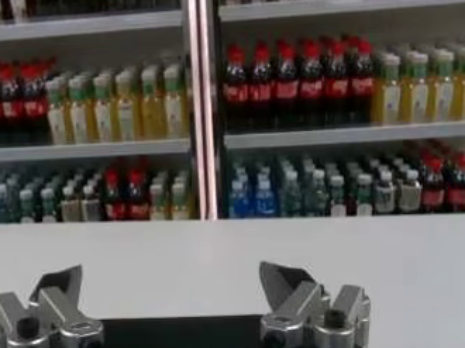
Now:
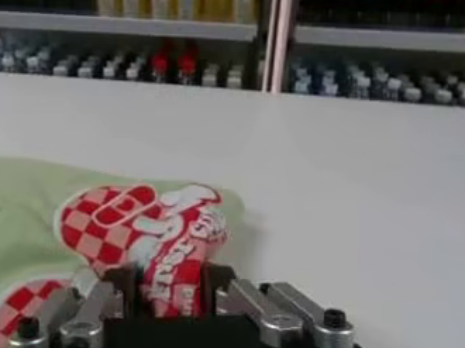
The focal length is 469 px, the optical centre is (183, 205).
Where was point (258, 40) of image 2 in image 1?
[192, 151]
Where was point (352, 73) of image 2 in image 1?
[283, 168]
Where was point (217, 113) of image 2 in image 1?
[77, 245]
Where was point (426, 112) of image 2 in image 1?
[240, 225]
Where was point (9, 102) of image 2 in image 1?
out of view
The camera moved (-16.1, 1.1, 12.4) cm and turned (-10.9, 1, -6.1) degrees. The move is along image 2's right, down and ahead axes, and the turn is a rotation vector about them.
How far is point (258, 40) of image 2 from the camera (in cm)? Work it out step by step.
Match in image 1: (192, 151)
Lens distortion: small
Corrected for the turn = (192, 151) rotated by (10.9, -1, 6.1) degrees = (195, 59)
Shift in x = 195 - 258 = -63 px
Pixels from centre = 195 - 183 = 12 px
Depth = (focal length * move right - pixels from centre * move ahead) / shift = (469 * (-16.1) - 12 * 12.4) / (-63) = (-7550.9 - 148.8) / (-63) = -7699.7 / (-63) = 122.2 cm
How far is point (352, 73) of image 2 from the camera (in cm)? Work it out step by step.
Match in image 1: (283, 168)
Lens distortion: small
Corrected for the turn = (283, 168) rotated by (10.9, -1, 6.1) degrees = (286, 87)
Shift in x = 286 - 352 = -66 px
Pixels from centre = 286 - 183 = 103 px
Depth = (focal length * move right - pixels from centre * move ahead) / shift = (469 * (-16.1) - 103 * 12.4) / (-66) = (-7550.9 - 1277.2) / (-66) = -8828.1 / (-66) = 133.8 cm
